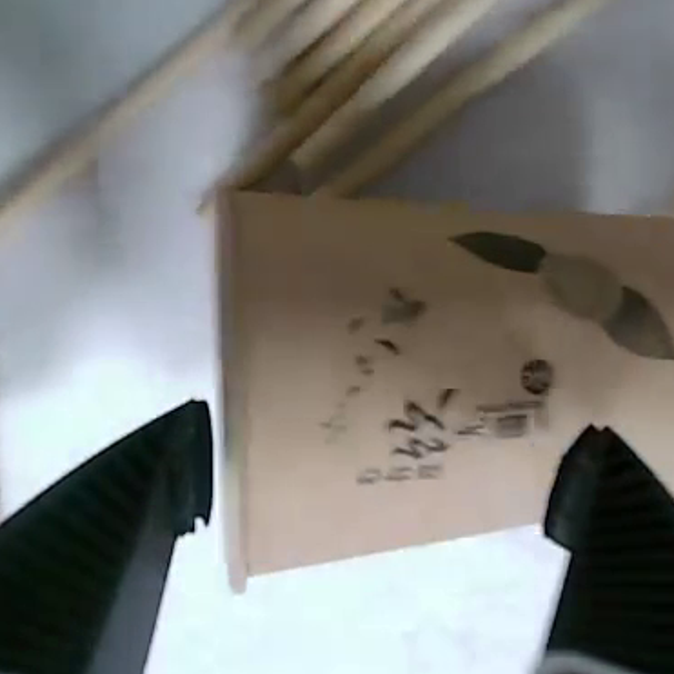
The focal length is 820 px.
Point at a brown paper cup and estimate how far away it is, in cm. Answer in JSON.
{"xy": [418, 356], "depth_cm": 12.8}
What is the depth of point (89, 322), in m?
0.187
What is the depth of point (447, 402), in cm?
13.0
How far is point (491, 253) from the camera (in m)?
0.137
